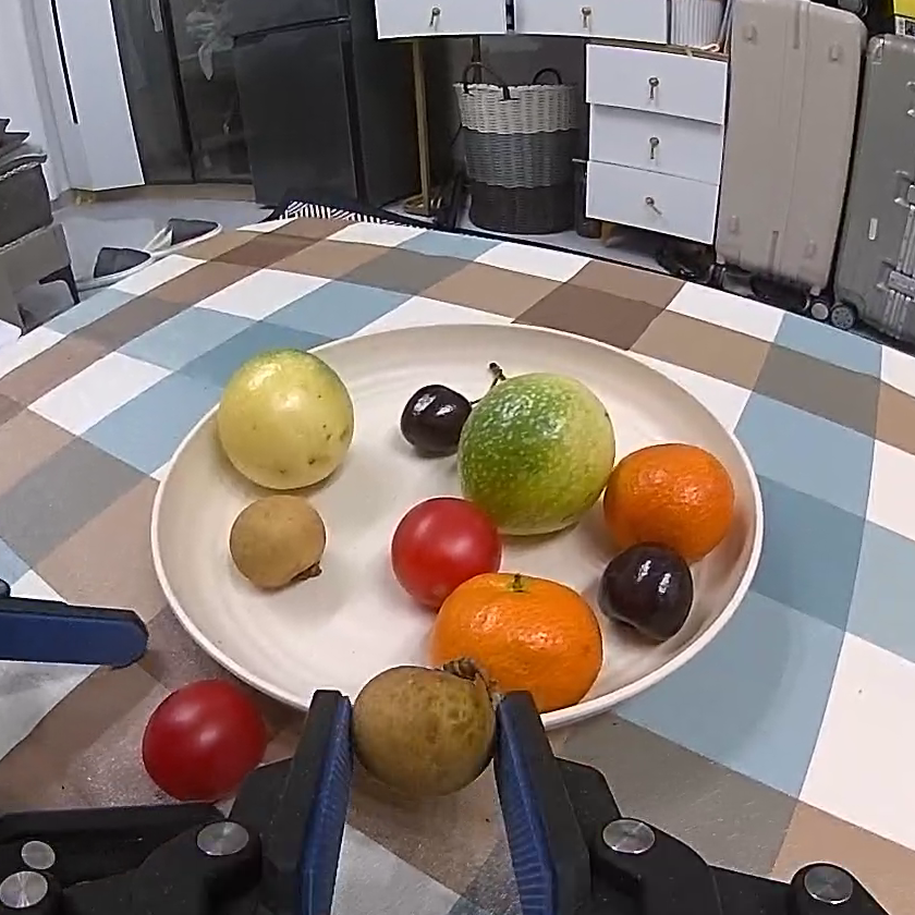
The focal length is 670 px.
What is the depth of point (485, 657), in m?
0.15
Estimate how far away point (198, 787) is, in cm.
14.5
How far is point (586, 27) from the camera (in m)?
1.18
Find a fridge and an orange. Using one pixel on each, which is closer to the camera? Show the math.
Fridge: at (313, 122), depth ≈ 176.8 cm
Orange: at (531, 633), depth ≈ 14.6 cm
Compare the depths: 14.6 < 176.8
Closer to the camera: orange
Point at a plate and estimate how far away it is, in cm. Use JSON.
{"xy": [349, 623], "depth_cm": 19.6}
